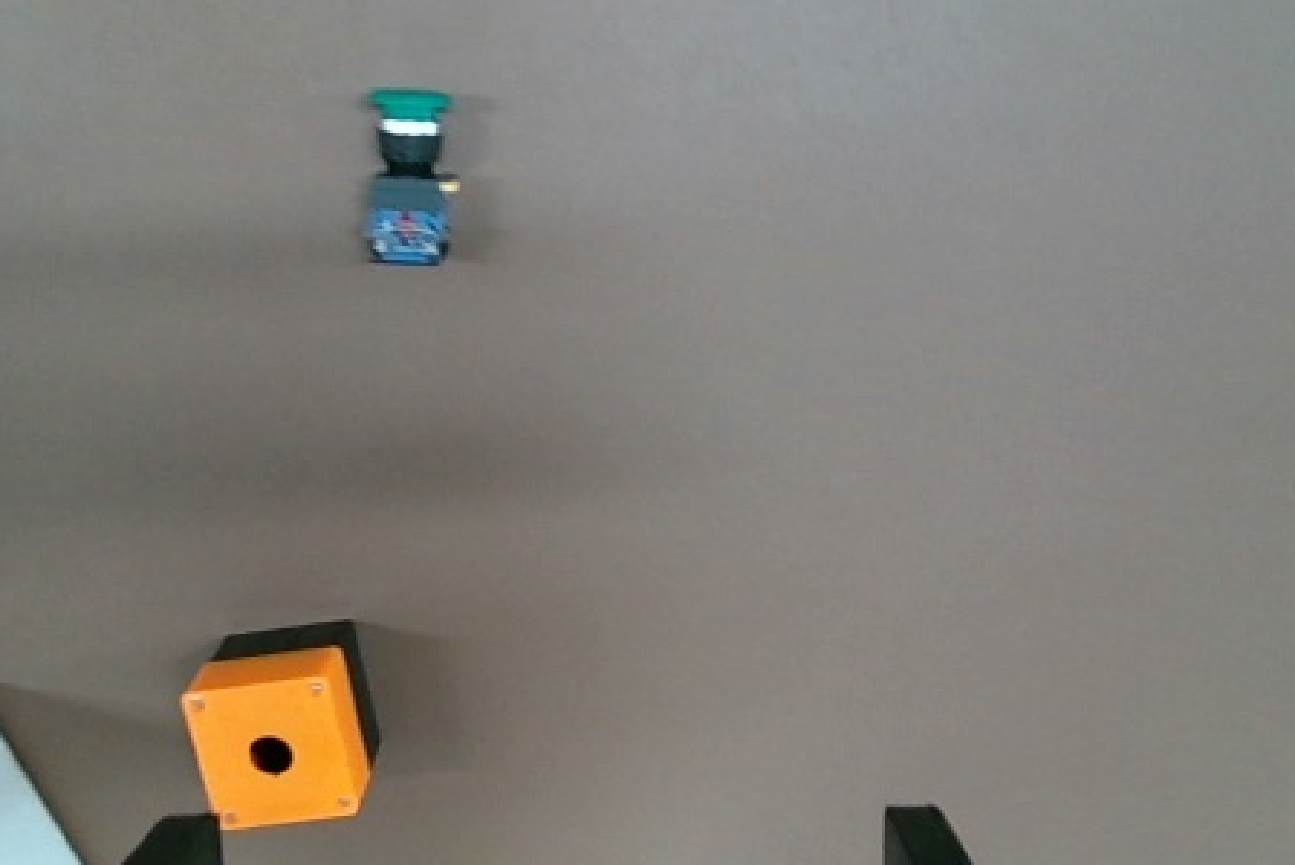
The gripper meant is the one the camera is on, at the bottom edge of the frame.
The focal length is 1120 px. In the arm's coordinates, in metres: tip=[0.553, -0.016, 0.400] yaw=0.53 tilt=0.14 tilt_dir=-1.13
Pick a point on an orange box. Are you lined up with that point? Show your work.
Orange box: at (281, 733)
Where the gripper would land: (608, 331)
Gap right in the image ≈ -0.162 m
Gap up in the image ≈ -0.188 m
Image right, in the arm's axes = (cos(yaw), sin(yaw)) = (cos(0.53), sin(0.53)) = (0.863, 0.506)
Image up, in the arm's axes = (-sin(yaw), cos(yaw)) = (-0.506, 0.863)
Move = gap right × image right + gap up × image up = -0.162 × (0.863, 0.506) + (-0.188) × (-0.506, 0.863) = (-0.045, -0.244) m
Goal = tip + move = (0.553, -0.016) + (-0.045, -0.244) = (0.508, -0.260) m
Distance to move = √((-0.045)² + (-0.244)²) = 0.248 m
Lined up (within 0.02 m)? 0.248 ≥ 0.02, so no
